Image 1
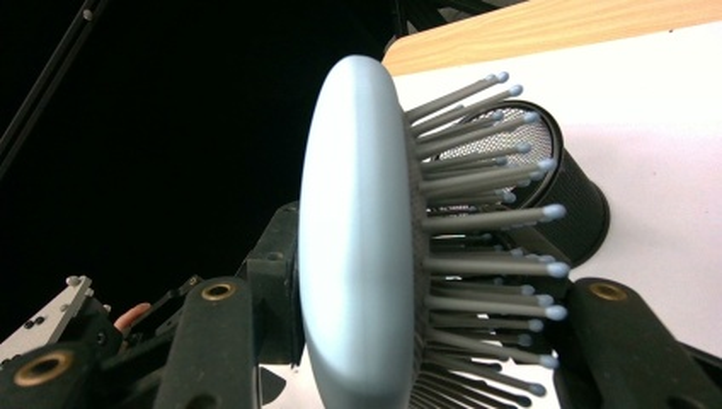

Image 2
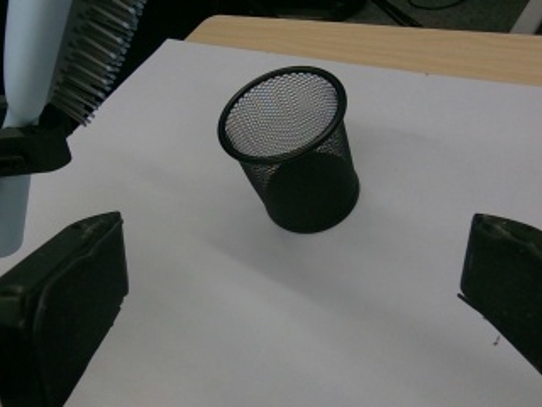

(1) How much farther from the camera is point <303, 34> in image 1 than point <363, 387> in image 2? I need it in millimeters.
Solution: 1001
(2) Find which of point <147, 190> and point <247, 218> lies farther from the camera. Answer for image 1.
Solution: point <247, 218>
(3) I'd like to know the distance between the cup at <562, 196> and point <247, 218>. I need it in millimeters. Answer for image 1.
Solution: 1112
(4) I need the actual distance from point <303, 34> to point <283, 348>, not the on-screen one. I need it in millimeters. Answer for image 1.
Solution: 1309
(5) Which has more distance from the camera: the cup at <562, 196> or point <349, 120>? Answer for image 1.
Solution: cup at <562, 196>
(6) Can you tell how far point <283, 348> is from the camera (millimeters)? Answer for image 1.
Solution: 75
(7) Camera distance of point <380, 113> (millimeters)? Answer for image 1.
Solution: 67
